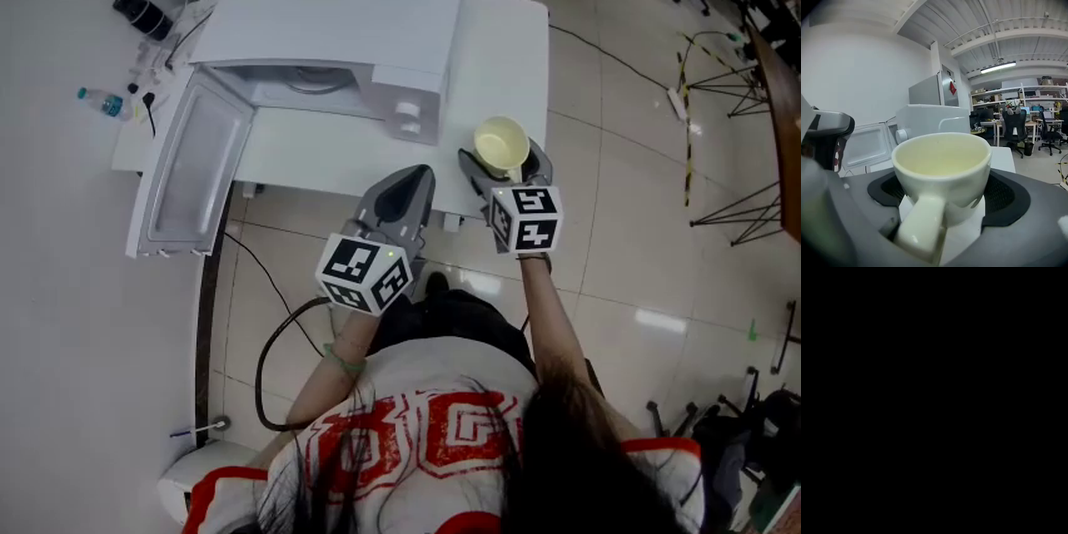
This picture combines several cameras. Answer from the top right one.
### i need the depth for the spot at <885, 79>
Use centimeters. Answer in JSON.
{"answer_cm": 81.3}

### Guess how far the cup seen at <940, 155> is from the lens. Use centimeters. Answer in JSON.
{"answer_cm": 9.4}

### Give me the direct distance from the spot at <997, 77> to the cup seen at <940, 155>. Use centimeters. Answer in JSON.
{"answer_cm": 368.8}

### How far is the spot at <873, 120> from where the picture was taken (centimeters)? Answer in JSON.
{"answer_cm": 77.8}

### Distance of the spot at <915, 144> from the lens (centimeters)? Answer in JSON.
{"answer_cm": 8.4}

